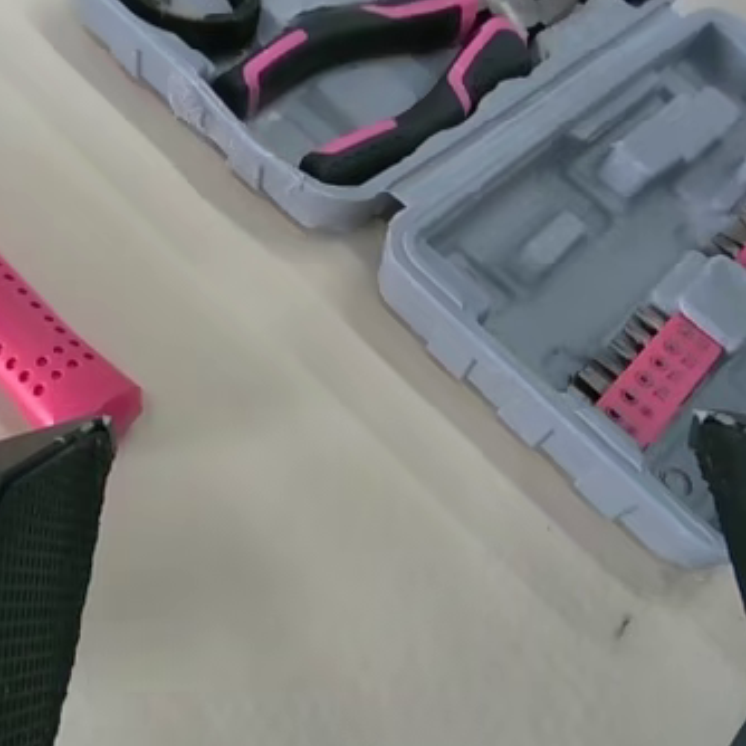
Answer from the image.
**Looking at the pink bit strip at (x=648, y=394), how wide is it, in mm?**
16

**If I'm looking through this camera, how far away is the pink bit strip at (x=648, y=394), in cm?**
21.9

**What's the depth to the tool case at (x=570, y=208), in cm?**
25.7

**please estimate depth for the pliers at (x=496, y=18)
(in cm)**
28.2

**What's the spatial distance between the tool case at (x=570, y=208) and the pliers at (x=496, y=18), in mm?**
73

